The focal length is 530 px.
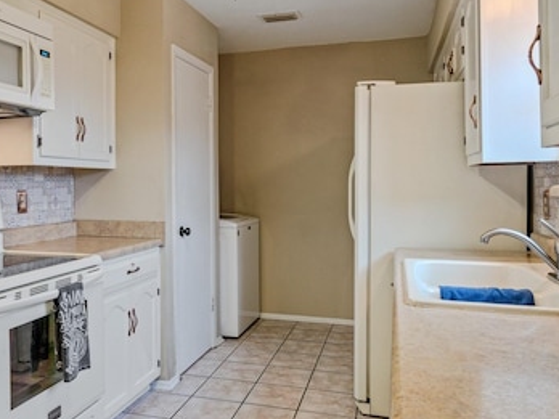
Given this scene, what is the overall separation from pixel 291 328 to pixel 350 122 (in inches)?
71.5

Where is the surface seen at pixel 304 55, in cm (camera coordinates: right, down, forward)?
(20, -135, 465)

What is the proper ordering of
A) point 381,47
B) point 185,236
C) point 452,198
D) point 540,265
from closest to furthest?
point 540,265, point 452,198, point 185,236, point 381,47

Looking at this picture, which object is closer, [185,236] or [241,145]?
[185,236]

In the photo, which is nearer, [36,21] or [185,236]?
[36,21]

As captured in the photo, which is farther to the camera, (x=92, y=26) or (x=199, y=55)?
(x=199, y=55)

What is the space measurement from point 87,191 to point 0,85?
3.89 ft

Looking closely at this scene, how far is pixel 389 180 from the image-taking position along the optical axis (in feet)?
9.36

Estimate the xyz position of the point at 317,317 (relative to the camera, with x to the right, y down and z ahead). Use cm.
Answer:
(31, 94, 474)

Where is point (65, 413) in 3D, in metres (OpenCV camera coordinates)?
(-0.87, 0.82, 2.06)

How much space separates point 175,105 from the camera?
3.20 meters

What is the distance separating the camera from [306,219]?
15.5 ft

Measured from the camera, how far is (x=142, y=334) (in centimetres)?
286

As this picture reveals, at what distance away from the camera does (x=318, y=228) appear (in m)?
4.70

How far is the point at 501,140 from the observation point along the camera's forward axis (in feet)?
7.16

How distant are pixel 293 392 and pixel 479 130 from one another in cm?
180

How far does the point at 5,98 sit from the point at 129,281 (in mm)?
1109

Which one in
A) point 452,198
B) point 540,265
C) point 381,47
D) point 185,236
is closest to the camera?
point 540,265

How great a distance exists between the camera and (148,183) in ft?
10.1

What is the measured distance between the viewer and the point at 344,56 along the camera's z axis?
459cm

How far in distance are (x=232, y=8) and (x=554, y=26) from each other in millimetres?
2710

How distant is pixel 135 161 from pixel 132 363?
45.7 inches

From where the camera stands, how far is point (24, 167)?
2710 millimetres
